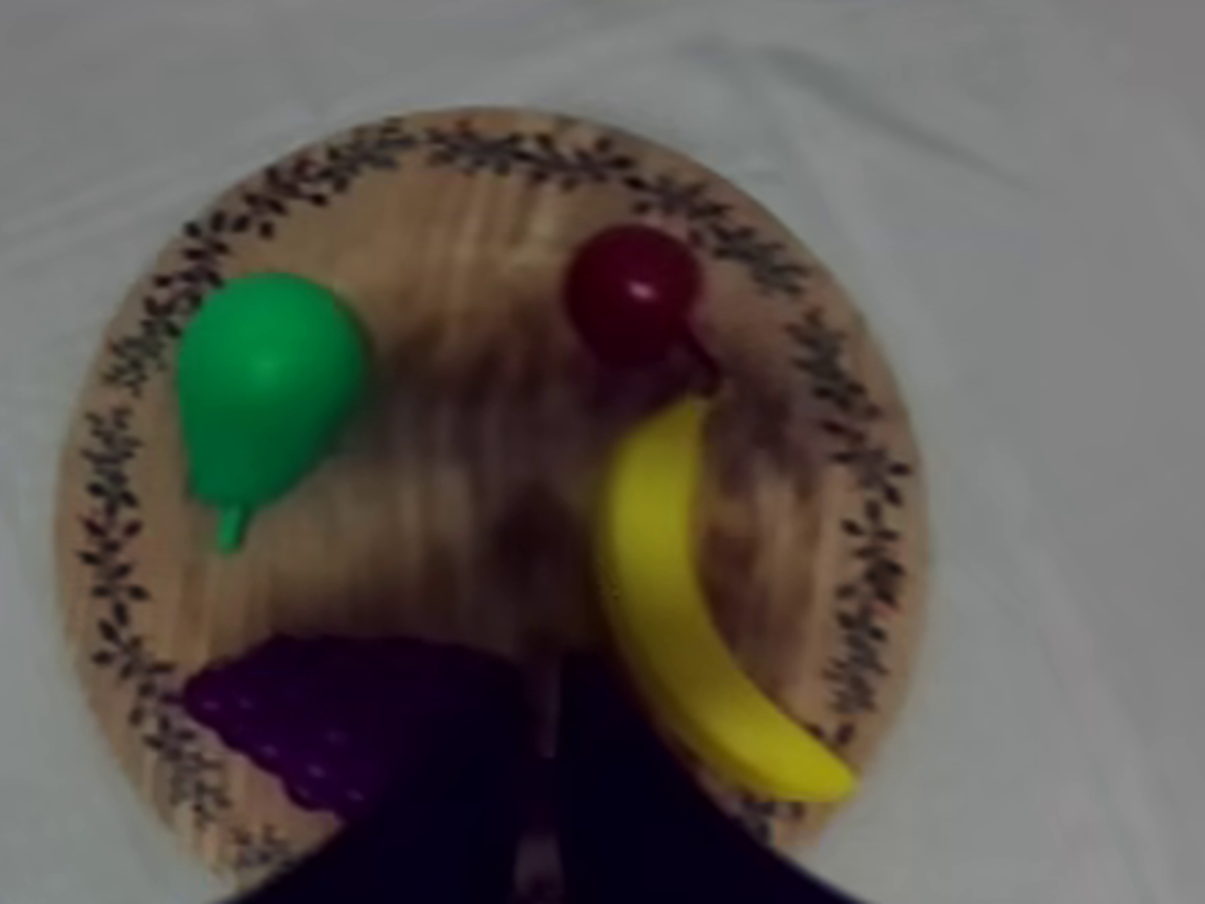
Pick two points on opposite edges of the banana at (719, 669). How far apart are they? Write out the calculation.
Actual size ≈ 12.7 cm
Edges: (624, 438), (774, 800)
Size in the image = √((774 - 624)² + (800 - 438)²) = 392 px
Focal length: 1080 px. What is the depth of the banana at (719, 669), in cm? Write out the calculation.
Distance from the camera = focal length · actual size / size in the image = 1080 · 12.7 / 392 = 35.0 cm
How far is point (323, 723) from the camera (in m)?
0.302
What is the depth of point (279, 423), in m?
0.319
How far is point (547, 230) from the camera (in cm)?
38.4
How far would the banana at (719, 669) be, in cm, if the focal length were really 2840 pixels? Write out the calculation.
Distance from the camera = focal length · actual size / size in the image = 2840 · 12.7 / 392 = 92.0 cm
